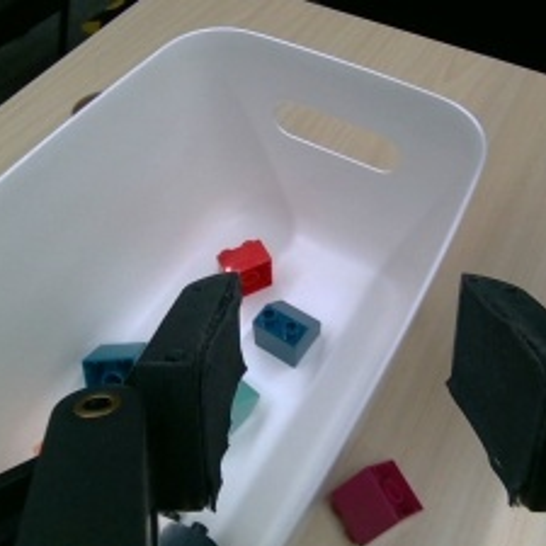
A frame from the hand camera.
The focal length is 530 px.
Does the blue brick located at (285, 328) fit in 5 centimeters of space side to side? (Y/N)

Y.

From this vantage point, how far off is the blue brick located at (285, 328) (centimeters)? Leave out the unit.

31.3

